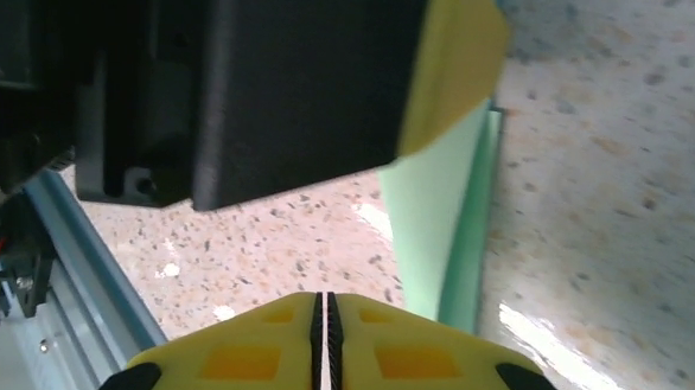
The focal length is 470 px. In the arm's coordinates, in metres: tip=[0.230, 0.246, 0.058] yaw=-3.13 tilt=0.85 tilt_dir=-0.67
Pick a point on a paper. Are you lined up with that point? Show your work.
Paper: pixel (435, 209)
Spot straight below the gripper: (451, 265)
Error right in the picture ≈ -0.005 m
Error up in the picture ≈ 0.016 m
Picture right, in the arm's axes = (cos(yaw), sin(yaw)) = (cos(-3.13), sin(-3.13)) = (-1.000, -0.012)
Picture up, in the arm's axes = (-sin(yaw), cos(yaw)) = (0.012, -1.000)
Move = error right · picture right + error up · picture up = -0.005 · (-1.000, -0.012) + 0.016 · (0.012, -1.000) = (0.005, -0.016) m
Target = tip + move = (0.230, 0.246) + (0.005, -0.016) = (0.235, 0.230) m
Distance to move = √(0.005² + (-0.016)²) = 0.017 m
Lined up (within 0.02 m)? 0.017 < 0.02, so yes
